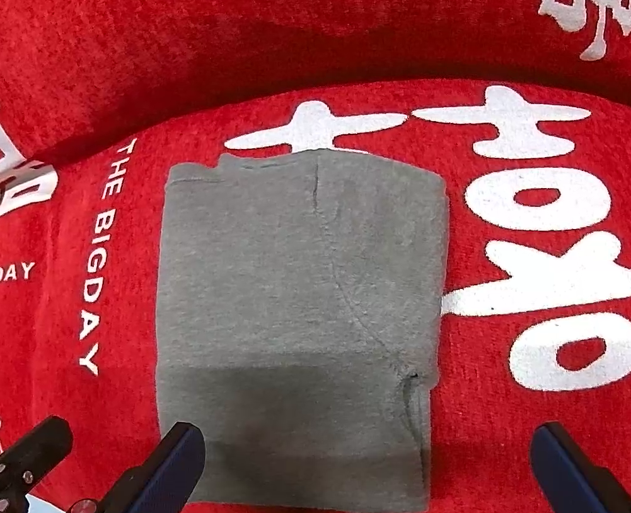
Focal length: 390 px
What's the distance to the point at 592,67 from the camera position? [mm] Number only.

275

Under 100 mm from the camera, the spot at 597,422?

no

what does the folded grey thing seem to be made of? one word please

fabric

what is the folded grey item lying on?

red fabric with white printing

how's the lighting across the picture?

it's fairly bright, with a soft shadow over the lower part of the grey item.

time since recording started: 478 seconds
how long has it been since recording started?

478 seconds

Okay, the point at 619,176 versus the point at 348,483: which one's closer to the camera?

point at 348,483

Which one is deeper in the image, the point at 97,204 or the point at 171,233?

point at 97,204

